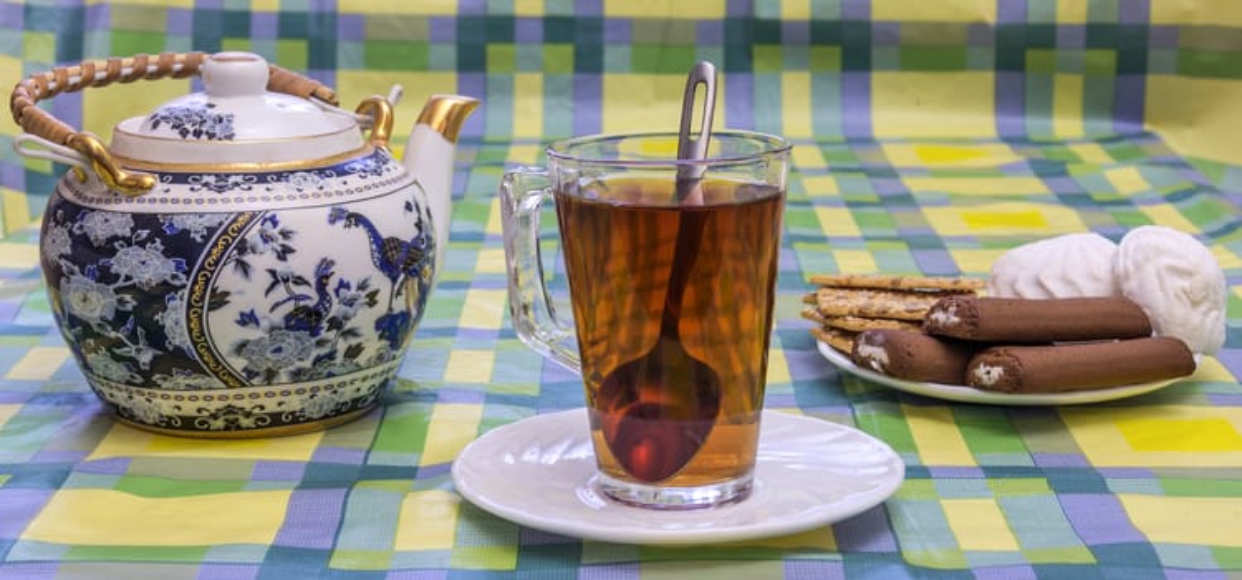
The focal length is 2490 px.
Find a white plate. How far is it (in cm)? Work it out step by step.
Location: (774, 506)
Edge pixels: (452, 479), (900, 483)
Span in the image = √((900 − 452)² + (483 − 479)²) = 448 px
True span ≈ 15.2 cm
Distance = focal length × true span ÷ span in the image = 2490 × 15.2 ÷ 448 = 84.5 cm
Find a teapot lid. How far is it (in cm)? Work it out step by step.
Location: (237, 125)
Edge pixels: (115, 128), (356, 121)
Span in the image = √((356 − 115)² + (128 − 121)²) = 241 px
True span ≈ 9.1 cm
Distance = focal length × true span ÷ span in the image = 2490 × 9.1 ÷ 241 = 94.0 cm
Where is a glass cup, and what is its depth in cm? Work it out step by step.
Location: (656, 300)
Edge pixels: (633, 135), (686, 506)
Span in the image = √((686 − 633)² + (506 − 135)²) = 375 px
True span ≈ 12.4 cm
Distance = focal length × true span ÷ span in the image = 2490 × 12.4 ÷ 375 = 82.3 cm
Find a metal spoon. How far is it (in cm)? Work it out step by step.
Location: (669, 375)
Edge pixels: (649, 481), (706, 63)
Span in the image = √((706 − 649)² + (481 − 63)²) = 422 px
True span ≈ 14.0 cm
Distance = focal length × true span ÷ span in the image = 2490 × 14.0 ÷ 422 = 82.6 cm
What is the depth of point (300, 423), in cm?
95.6
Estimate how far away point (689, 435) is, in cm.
82.8
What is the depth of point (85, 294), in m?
0.921
